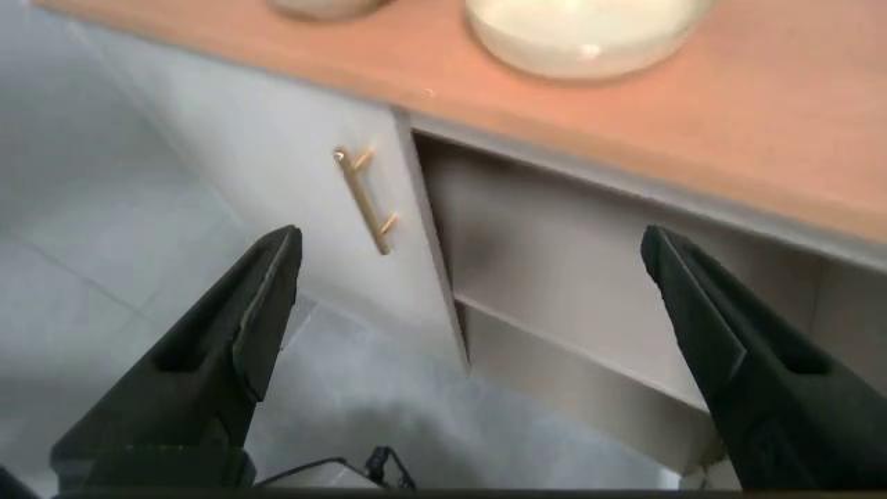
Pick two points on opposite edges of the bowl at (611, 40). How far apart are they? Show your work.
True size ≈ 10.2 cm
Edges: (478, 40), (686, 40)
Size in pixels = 686 - 478 = 208 px
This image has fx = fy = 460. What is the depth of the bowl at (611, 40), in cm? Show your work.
Distance from the camera = focal length × true size / size in pixels = 460 × 10.2 / 208 = 22.6 cm
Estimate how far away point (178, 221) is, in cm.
67.1
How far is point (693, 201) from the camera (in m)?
0.236
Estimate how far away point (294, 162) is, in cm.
40.6
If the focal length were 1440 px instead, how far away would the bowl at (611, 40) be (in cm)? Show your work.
Distance from the camera = focal length × true size / size in pixels = 1440 × 10.2 / 208 = 70.6 cm
